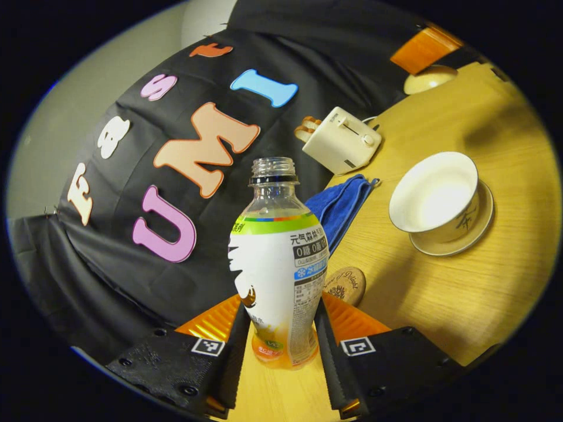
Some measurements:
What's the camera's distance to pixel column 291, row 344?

9.9 cm

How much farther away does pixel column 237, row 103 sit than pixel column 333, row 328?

56.3 cm

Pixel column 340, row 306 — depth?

10.4 cm

